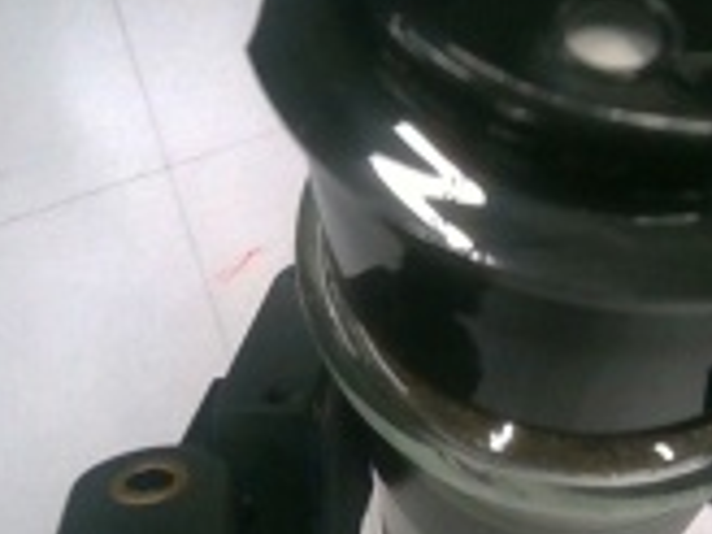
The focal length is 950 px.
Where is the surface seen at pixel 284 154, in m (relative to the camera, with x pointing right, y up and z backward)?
(-0.020, 0.032, -0.273)

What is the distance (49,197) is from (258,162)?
2.33 inches

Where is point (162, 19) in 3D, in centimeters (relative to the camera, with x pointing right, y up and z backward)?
(-6.0, 7.9, -30.8)

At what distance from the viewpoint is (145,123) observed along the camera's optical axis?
0.286 m

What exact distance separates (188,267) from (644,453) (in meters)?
0.203

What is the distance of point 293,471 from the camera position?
76mm

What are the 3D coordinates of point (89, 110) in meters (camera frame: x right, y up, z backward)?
(-0.078, 0.047, -0.292)

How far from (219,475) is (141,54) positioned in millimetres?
251

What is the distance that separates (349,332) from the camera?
0.072 m

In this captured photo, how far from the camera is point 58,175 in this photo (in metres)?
0.280

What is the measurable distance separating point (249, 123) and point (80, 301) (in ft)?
0.229

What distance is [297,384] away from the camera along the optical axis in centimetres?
8.0

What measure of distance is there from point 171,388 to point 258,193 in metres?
0.061

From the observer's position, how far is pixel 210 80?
29.2 cm

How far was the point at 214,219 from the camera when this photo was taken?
0.264m

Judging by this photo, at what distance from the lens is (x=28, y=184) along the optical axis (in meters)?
0.280

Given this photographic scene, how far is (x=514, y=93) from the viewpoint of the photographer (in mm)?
45
